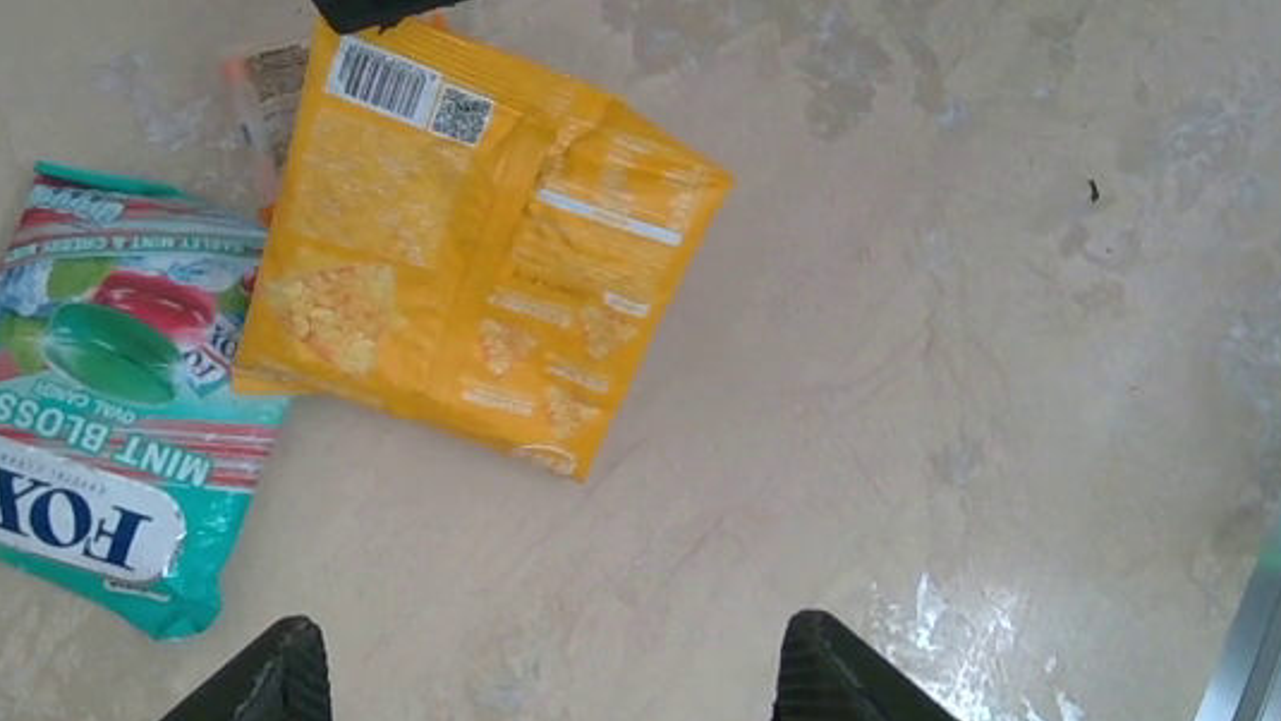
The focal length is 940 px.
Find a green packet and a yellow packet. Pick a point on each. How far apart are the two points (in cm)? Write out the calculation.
Green packet: pixel (85, 449), depth ≈ 32.2 cm
Yellow packet: pixel (489, 228), depth ≈ 29.3 cm
Offset across the image ≈ 15.9 cm
Depth offset = 32.2 - 29.3 = 2.9 cm
Total distance = sqrt(offset across the image^2 + depth offset^2) = sqrt(15.9^2 + 2.9^2) = 16.2 cm
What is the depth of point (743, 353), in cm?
38.3
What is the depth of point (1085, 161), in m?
0.420
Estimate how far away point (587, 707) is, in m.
0.339
